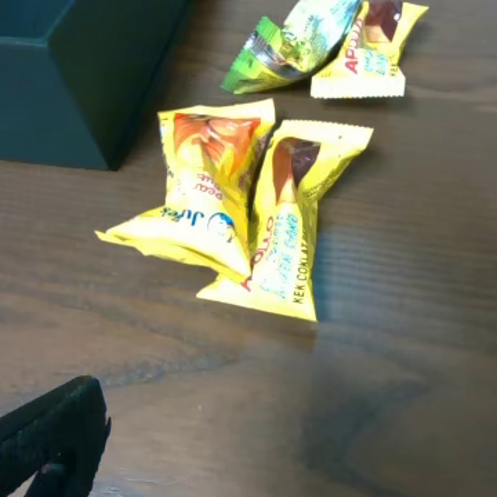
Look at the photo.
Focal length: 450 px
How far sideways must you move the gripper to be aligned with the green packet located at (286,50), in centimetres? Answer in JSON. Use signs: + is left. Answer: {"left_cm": 1.8}
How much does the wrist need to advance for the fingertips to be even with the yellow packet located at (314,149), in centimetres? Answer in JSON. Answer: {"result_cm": 14.8}
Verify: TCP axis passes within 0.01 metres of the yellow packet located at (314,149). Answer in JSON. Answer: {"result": false}
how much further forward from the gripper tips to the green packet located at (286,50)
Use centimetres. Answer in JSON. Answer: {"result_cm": 21.0}
